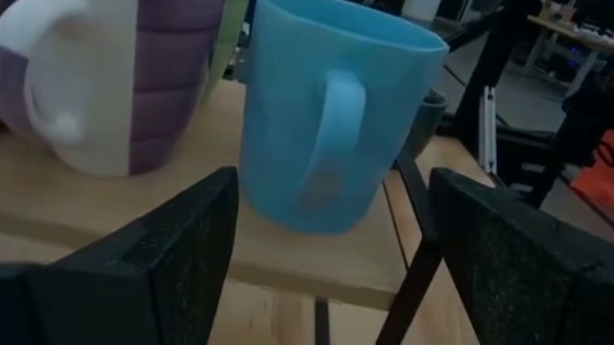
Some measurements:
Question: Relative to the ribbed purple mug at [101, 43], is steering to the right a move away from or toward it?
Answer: away from

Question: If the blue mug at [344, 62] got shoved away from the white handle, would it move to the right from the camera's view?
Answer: yes

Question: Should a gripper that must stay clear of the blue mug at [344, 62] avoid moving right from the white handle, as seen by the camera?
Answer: yes

